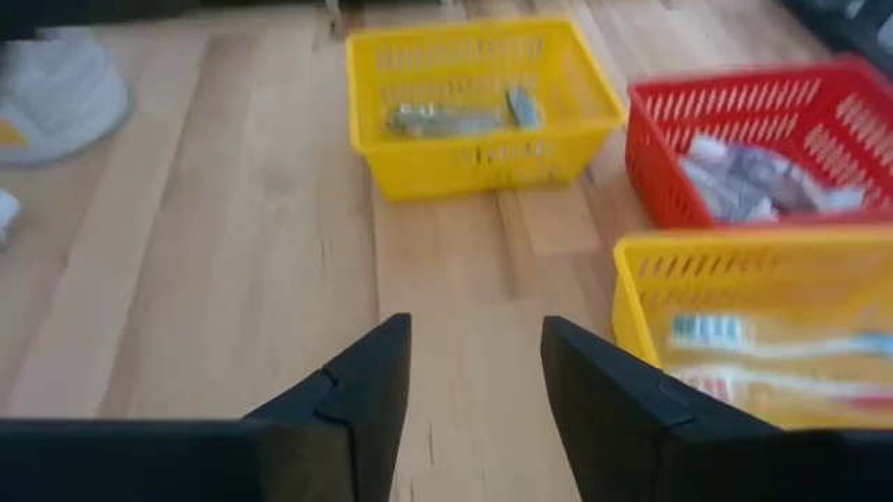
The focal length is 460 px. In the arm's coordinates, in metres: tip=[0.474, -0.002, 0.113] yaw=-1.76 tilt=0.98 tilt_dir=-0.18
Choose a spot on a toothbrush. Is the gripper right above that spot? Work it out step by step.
Toothbrush: at (717, 333)
Spot straight below the gripper: (470, 447)
Error right in the picture ≈ 0.118 m
Error up in the picture ≈ 0.044 m
Picture right, in the arm's axes = (cos(yaw), sin(yaw)) = (cos(-1.76), sin(-1.76)) = (-0.188, -0.982)
Picture up, in the arm's axes = (-sin(yaw), cos(yaw)) = (0.982, -0.188)
Move = error right × picture right + error up × picture up = 0.118 × (-0.188, -0.982) + 0.044 × (0.982, -0.188) = (0.021, -0.124) m
Target = tip + move = (0.474, -0.002) + (0.021, -0.124) = (0.495, -0.126) m
Length of the move = √(0.021² + (-0.124)²) = 0.126 m
Lined up (within 0.02 m)? 0.126 ≥ 0.02, so no
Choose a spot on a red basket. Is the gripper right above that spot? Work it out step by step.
Red basket: at (811, 112)
Spot straight below the gripper: (470, 447)
Error right in the picture ≈ 0.233 m
Error up in the picture ≈ 0.201 m
Picture right, in the arm's axes = (cos(yaw), sin(yaw)) = (cos(-1.76), sin(-1.76)) = (-0.188, -0.982)
Picture up, in the arm's axes = (-sin(yaw), cos(yaw)) = (0.982, -0.188)
Move = error right × picture right + error up × picture up = 0.233 × (-0.188, -0.982) + 0.201 × (0.982, -0.188) = (0.154, -0.267) m
Target = tip + move = (0.474, -0.002) + (0.154, -0.267) = (0.628, -0.269) m
Length of the move = √(0.154² + (-0.267)²) = 0.308 m
Lined up (within 0.02 m)? 0.308 ≥ 0.02, so no
